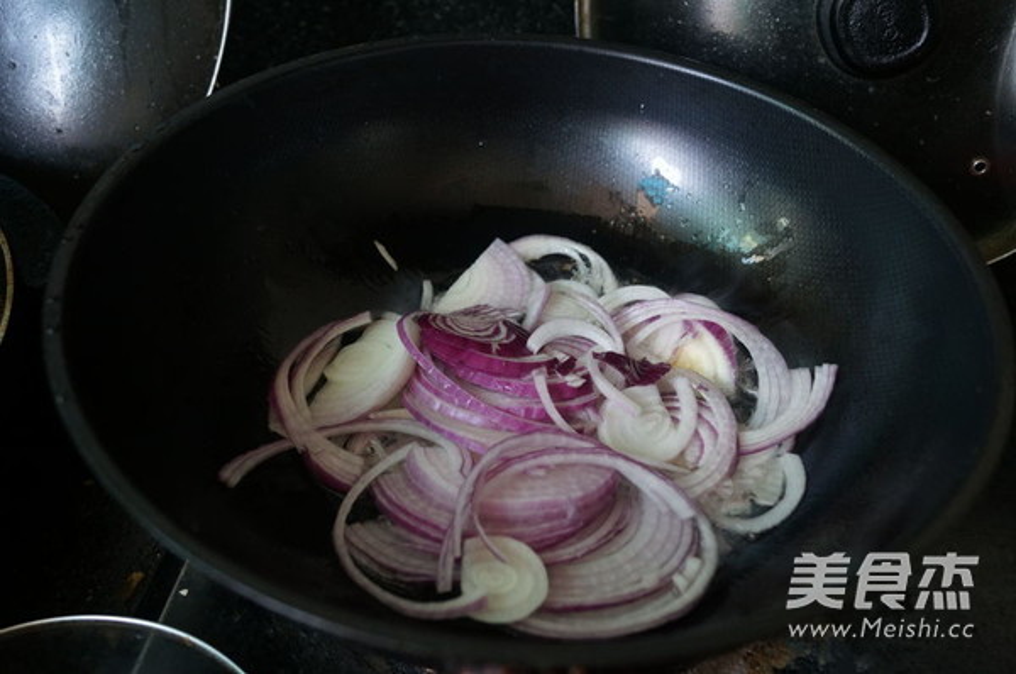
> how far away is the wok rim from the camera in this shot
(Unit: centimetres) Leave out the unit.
44.7
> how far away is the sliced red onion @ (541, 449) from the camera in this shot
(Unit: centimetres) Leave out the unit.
53.3
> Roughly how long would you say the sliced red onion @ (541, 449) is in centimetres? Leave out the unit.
23.1
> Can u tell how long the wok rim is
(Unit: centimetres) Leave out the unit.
30.0
